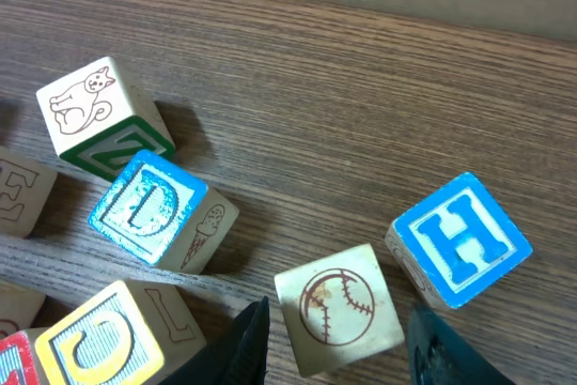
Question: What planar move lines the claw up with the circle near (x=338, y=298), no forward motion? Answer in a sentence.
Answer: In the plane normal to the approach direction, the tool must move to align with the circle near (x=338, y=298) by 0.000 m to the right and 0.004 m up.

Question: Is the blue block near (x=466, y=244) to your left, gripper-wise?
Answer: no

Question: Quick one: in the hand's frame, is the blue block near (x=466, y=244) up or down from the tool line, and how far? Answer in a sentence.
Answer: The up/down move of the end effector in its own frame that lines it up with the blue block near (x=466, y=244) is 0.016 m up.

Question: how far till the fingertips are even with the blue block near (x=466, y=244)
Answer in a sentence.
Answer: In the gripper's forward direction, the gap from the tips to the blue block near (x=466, y=244) measures 0.013 m.

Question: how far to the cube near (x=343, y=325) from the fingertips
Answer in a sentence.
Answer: Measured at the fingertips, my distance to the cube near (x=343, y=325) is 0.002 m.

